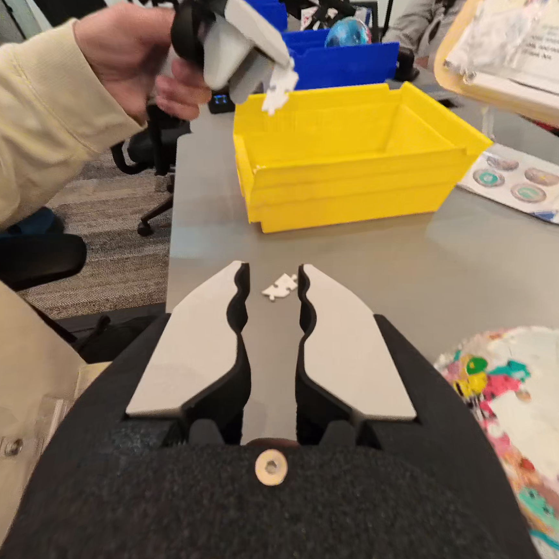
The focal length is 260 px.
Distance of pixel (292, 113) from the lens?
around 0.433 m
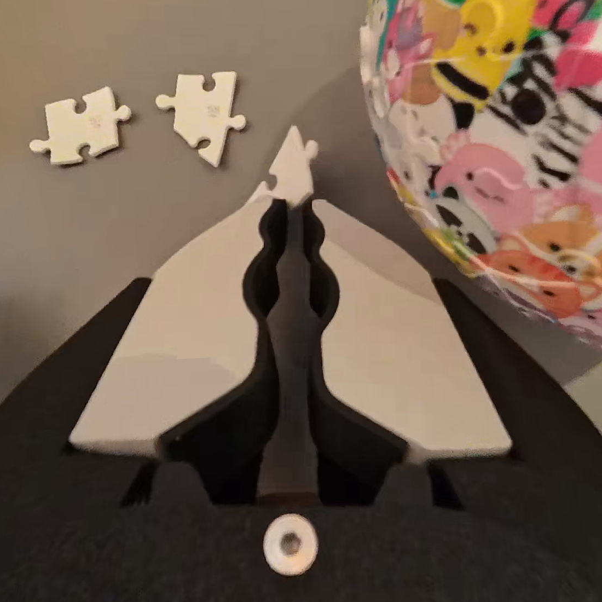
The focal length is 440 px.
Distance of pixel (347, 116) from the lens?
around 0.158 m
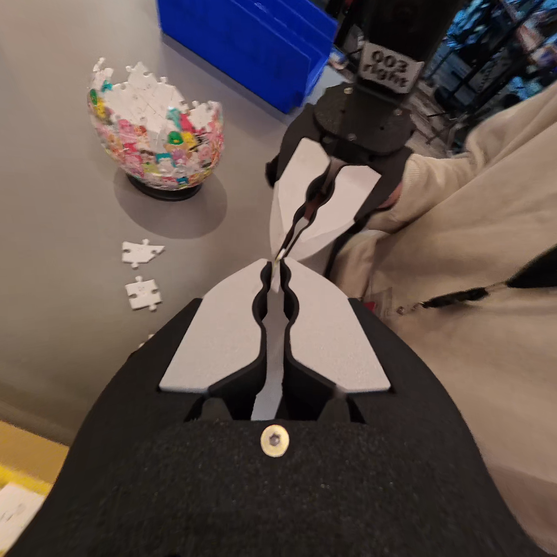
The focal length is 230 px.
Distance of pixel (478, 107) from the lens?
around 2.477 m
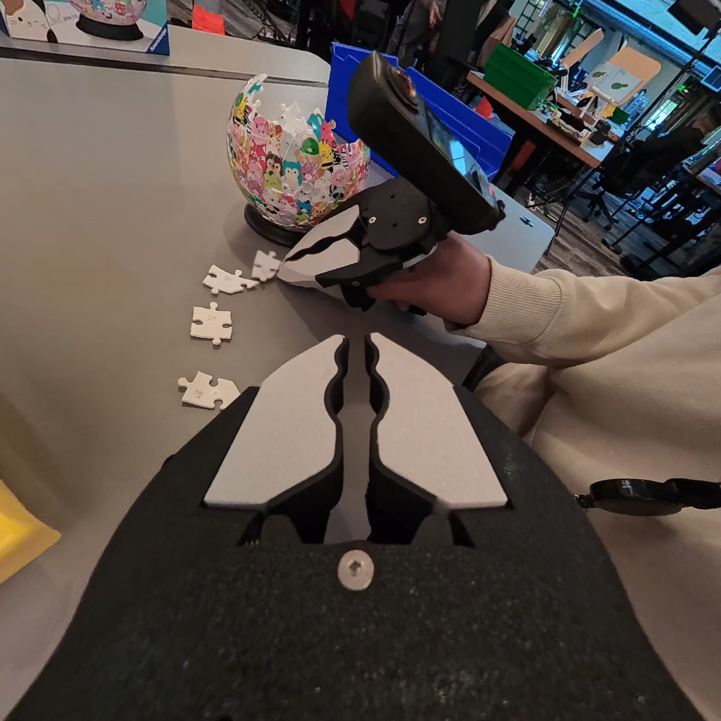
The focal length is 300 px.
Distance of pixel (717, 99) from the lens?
around 3.300 m
